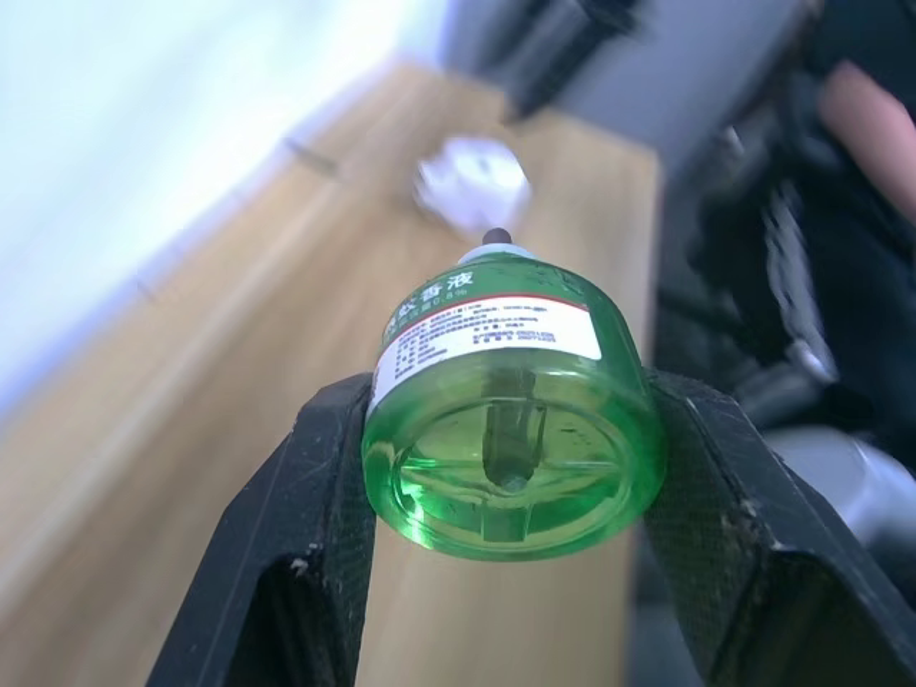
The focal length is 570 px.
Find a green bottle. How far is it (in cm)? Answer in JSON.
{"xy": [513, 442], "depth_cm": 7.7}
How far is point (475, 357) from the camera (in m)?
0.072
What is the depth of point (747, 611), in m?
0.060
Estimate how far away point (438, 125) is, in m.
0.482
